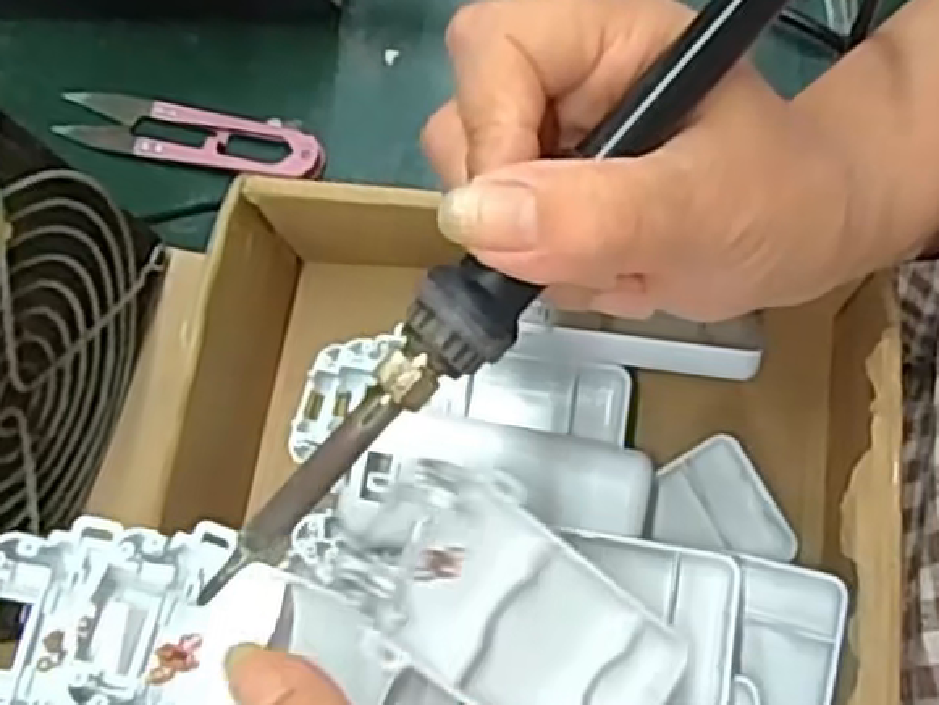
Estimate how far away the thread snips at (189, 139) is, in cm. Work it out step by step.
Endpoints: (54, 127), (323, 170)
Actual size ≈ 10.1 cm
Size in the image = √((323 − 54)² + (170 − 127)²) = 272 px
Focal length ≈ 1140 px
Depth = focal length × actual size / size in the image = 1140 × 10.1 / 272 = 42.3 cm
